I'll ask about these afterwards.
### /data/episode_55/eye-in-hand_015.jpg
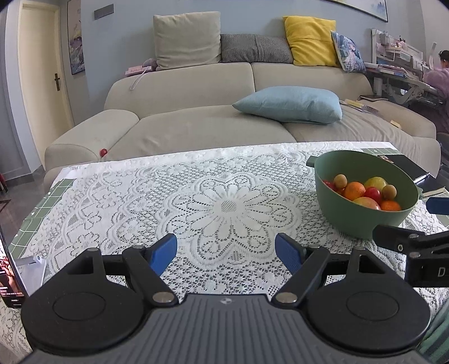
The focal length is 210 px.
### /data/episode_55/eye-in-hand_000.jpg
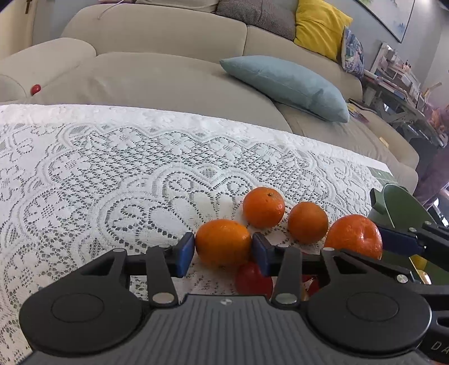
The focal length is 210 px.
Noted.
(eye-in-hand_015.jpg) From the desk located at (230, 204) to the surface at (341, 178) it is 21cm.
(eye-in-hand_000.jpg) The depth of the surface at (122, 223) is 17cm.
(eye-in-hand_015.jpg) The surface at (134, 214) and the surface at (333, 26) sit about 177cm from each other.
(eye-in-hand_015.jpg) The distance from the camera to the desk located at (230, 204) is 38cm.
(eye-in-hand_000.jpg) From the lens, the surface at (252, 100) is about 54cm away.
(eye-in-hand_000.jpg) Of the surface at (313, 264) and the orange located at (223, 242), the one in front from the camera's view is the surface at (313, 264).
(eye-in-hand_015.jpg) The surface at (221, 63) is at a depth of 119cm.
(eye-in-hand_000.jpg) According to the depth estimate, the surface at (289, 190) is 28cm from the camera.
